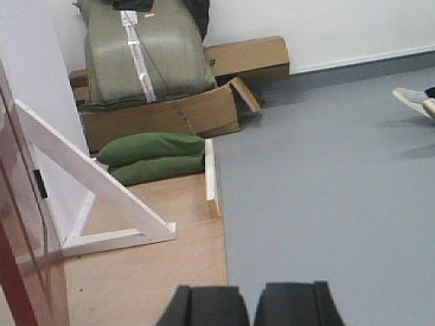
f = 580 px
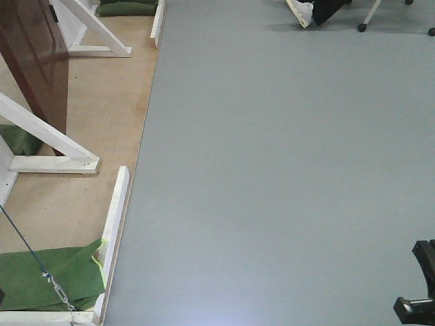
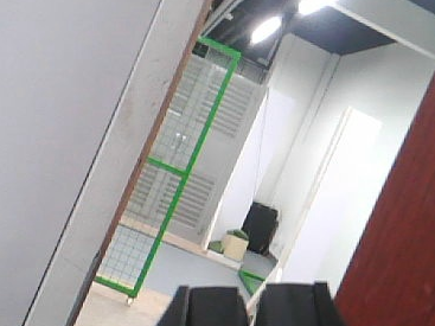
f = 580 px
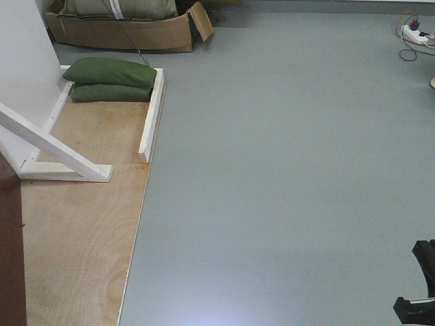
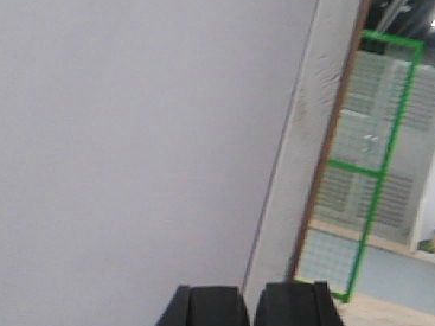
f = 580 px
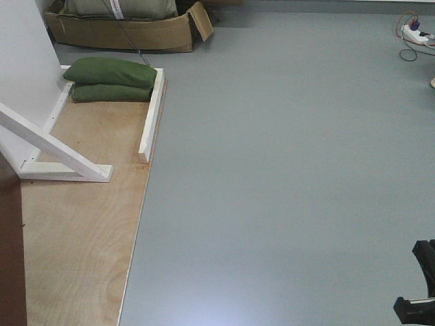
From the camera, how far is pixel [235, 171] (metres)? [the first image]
2.56 metres
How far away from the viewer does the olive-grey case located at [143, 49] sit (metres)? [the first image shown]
2.86 metres
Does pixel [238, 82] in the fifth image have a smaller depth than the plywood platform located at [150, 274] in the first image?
yes
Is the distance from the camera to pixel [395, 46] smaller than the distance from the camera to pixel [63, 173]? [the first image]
no
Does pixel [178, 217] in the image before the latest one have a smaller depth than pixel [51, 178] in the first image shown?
yes
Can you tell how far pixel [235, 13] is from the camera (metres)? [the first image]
3.35 metres
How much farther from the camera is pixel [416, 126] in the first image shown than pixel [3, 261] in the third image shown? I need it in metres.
2.17 metres
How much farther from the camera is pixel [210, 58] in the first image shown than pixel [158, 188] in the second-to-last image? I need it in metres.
2.65 metres
